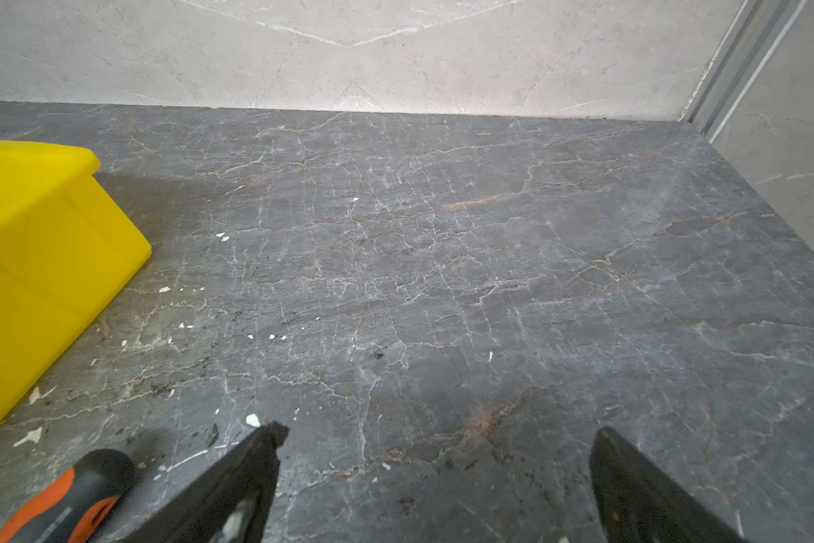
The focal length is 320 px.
alignment offset from the gripper axis to the screwdriver: left by 0.146 m and down by 0.053 m
forward gap from the jaw tips along the gripper's pointing direction to the screwdriver: 0.009 m
